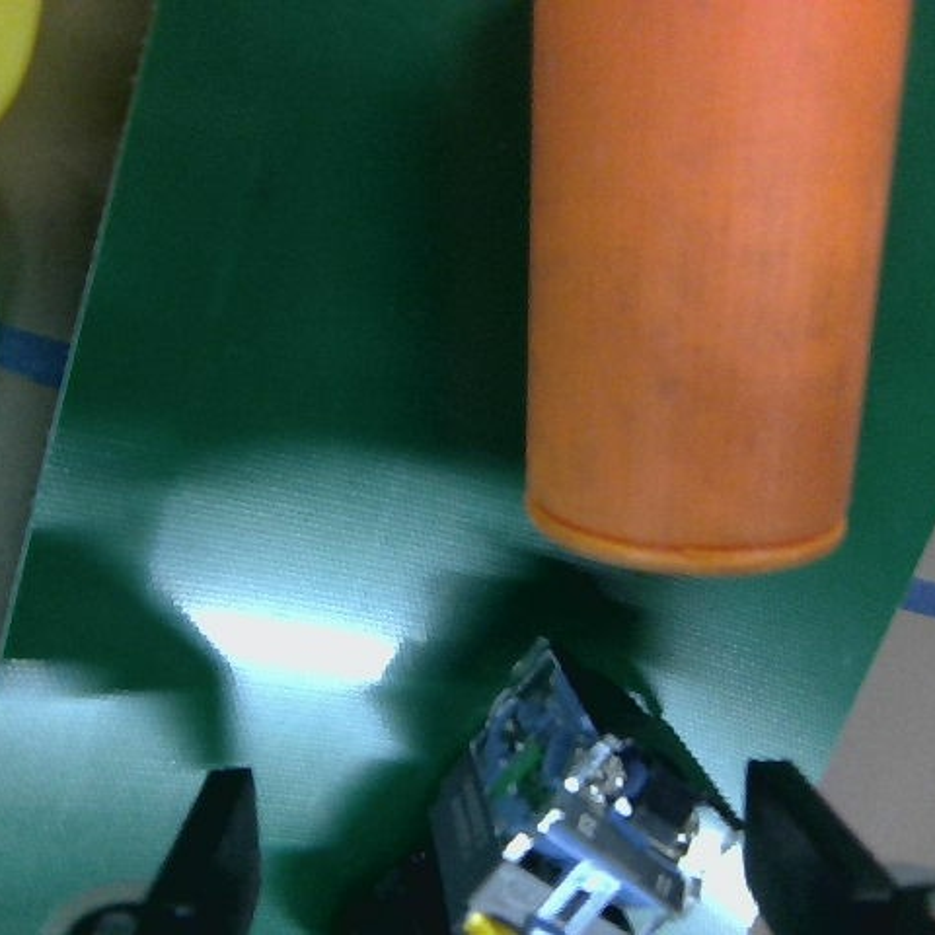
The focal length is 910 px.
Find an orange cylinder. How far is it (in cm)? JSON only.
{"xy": [717, 135], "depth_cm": 10.3}
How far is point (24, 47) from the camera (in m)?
0.153
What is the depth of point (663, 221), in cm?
10.7
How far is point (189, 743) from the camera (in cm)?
15.1
